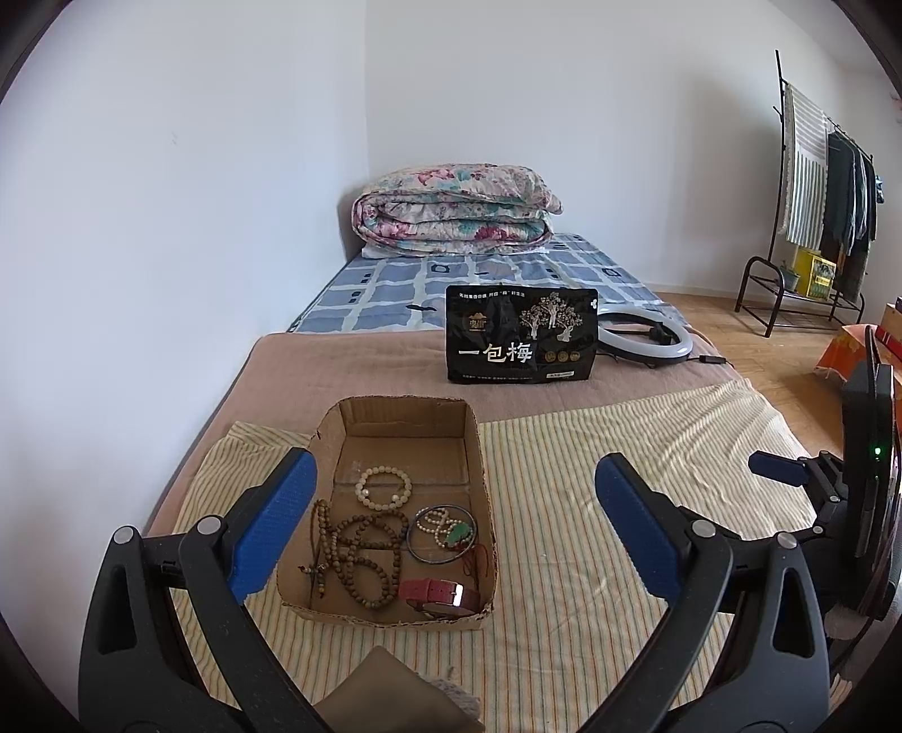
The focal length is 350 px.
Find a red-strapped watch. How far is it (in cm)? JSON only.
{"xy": [430, 596], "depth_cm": 21.0}
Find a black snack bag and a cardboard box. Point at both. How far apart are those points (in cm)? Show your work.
Black snack bag: pixel (502, 332), depth ≈ 51.1 cm
Cardboard box: pixel (427, 436), depth ≈ 43.1 cm
Gap in the image plane ≈ 17.3 cm
Depth gap = 51.1 - 43.1 = 8.0 cm
Total distance = sqrt(gap in the image plane^2 + depth gap^2) = sqrt(17.3^2 + 8.0^2) = 19.1 cm
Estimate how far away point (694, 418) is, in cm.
42.9
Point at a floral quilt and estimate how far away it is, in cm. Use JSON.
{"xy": [455, 207], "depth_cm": 113.0}
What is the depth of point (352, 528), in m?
0.314
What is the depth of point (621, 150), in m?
1.384
